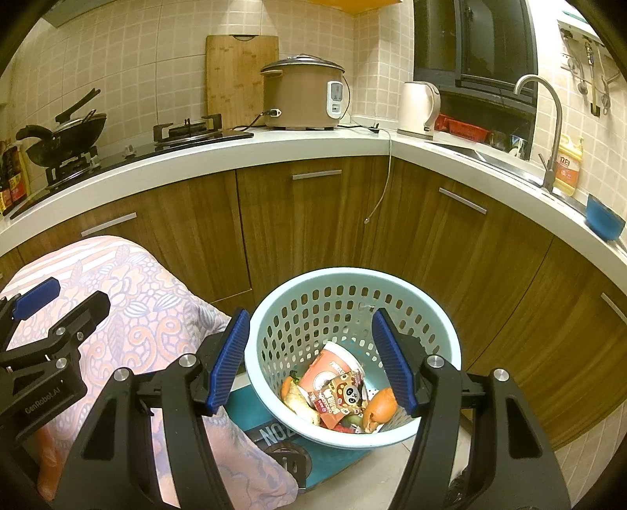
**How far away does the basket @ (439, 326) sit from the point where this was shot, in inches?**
11.4

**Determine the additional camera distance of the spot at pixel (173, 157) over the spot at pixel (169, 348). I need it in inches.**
7.3

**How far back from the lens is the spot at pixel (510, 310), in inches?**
16.7

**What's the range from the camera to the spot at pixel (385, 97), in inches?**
37.9

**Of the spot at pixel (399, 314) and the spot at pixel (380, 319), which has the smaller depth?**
spot at pixel (380, 319)

